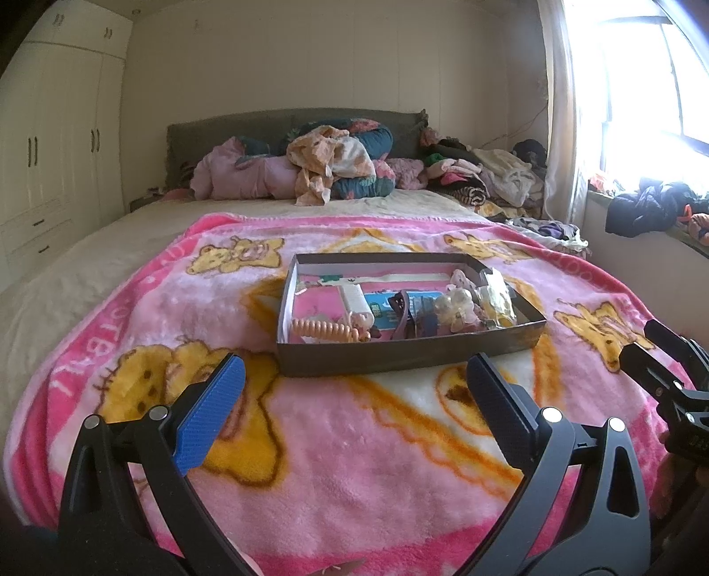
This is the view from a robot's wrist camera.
Question: How far is the spot at (467, 223) from me, looking through this camera, in mm? Tell me briefly.
Answer: Depth: 808 millimetres.

Question: From where the camera stands, is the spot at (431, 395) or the spot at (465, 463) closer? Tell me briefly.
Answer: Going with the spot at (465, 463).

Question: I want the one farther from the camera, the shallow dark cardboard tray located at (399, 355) or the spot at (225, 383). Answer in a sentence.
Answer: The shallow dark cardboard tray located at (399, 355) is the farther one.

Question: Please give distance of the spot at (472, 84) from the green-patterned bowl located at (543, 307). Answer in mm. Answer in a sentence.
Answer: I can't spot any green-patterned bowl.

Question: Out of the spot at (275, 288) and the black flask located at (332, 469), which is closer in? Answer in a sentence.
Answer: No black flask in view, so I can't say.

